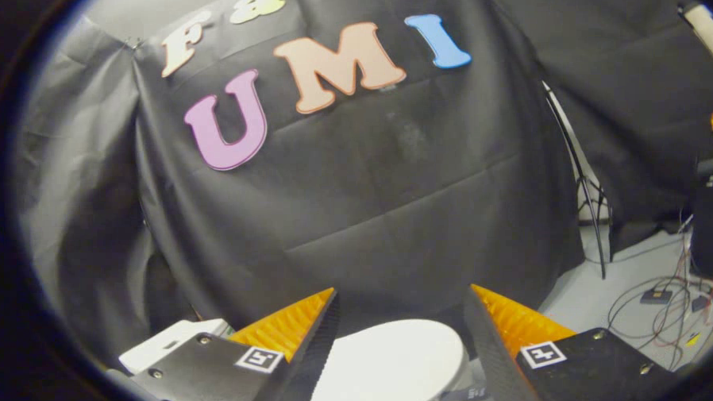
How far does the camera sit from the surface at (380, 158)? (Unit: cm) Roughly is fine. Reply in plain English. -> 72 centimeters.
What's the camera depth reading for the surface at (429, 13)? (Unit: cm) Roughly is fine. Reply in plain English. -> That's 74 centimeters.
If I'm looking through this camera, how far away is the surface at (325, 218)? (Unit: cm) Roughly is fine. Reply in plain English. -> The surface at (325, 218) sits about 73 centimeters away.
